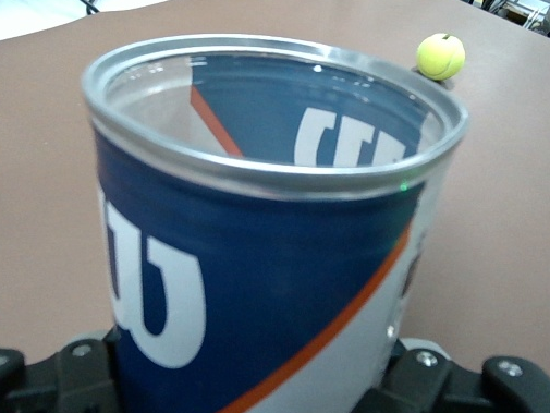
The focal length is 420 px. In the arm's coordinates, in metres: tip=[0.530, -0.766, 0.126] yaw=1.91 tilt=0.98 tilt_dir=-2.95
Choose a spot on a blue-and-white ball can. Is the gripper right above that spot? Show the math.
Blue-and-white ball can: pixel (259, 245)
Spot straight below the gripper: below the picture
Error right in the picture ~ -0.012 m
Error up in the picture ~ -0.034 m (measured parallel to the ground, though from here the point appears above the landing spot)
Picture right, in the arm's axes = (cos(yaw), sin(yaw)) = (cos(1.91), sin(1.91)) = (-0.333, 0.943)
Picture up, in the arm's axes = (-sin(yaw), cos(yaw)) = (-0.943, -0.333)
Move = error right * picture right + error up * picture up = -0.012 * (-0.333, 0.943) + (-0.034) * (-0.943, -0.333) = (0.036, 0.000) m
Goal = tip + move = (0.530, -0.766) + (0.036, 0.000) = (0.566, -0.766) m
Length of the move = sqrt(0.036**2 + 0.000**2) = 0.036 m
Lined up (within 0.02 m)? 0.036 >= 0.02, so no
